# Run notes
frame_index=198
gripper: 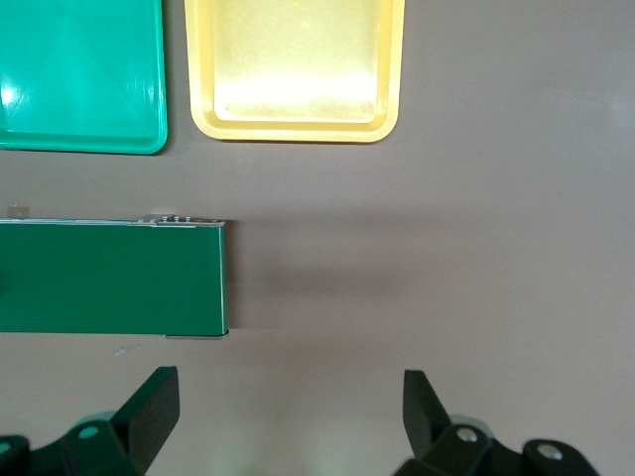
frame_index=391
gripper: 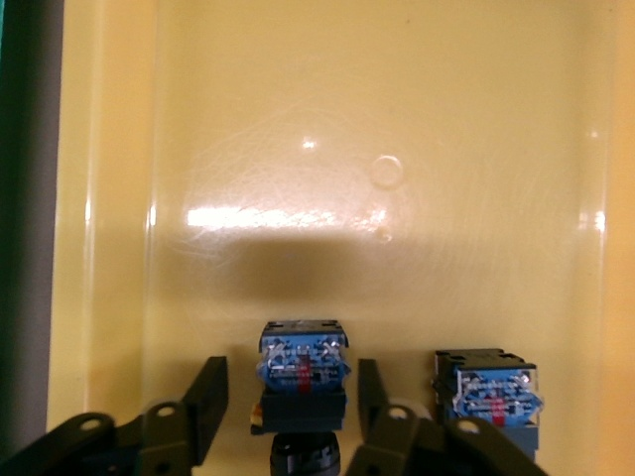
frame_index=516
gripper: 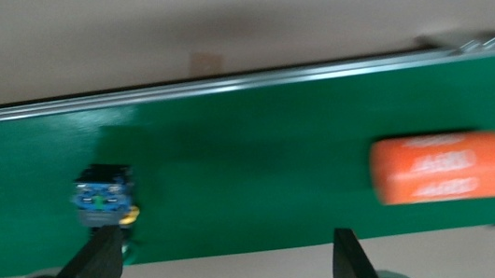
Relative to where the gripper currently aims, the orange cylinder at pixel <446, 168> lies 0.146 metres right and 0.006 metres up.
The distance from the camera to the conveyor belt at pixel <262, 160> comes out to 0.277 metres.
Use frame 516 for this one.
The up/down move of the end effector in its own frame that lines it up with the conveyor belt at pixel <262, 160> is 0.004 metres up.
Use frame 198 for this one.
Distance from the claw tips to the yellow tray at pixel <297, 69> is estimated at 0.441 metres.
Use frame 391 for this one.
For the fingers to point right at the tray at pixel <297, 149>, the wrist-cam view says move up.
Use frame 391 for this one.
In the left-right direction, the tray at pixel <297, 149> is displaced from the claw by 0.001 metres right.
